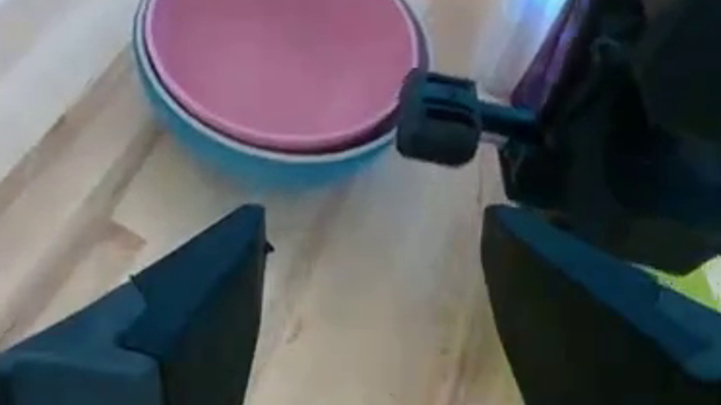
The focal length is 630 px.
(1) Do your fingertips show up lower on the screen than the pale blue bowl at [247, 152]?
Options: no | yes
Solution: yes
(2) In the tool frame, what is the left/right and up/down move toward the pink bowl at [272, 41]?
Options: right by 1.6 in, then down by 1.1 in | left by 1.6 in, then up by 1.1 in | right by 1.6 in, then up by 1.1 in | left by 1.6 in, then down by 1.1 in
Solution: left by 1.6 in, then down by 1.1 in
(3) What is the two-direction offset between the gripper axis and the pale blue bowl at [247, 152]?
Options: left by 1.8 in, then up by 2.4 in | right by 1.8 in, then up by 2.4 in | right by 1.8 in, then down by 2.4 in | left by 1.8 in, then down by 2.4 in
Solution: left by 1.8 in, then down by 2.4 in
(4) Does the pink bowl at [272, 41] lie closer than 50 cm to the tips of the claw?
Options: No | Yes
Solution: Yes
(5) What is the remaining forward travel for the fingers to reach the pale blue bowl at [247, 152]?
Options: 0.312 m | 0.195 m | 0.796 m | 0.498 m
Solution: 0.195 m
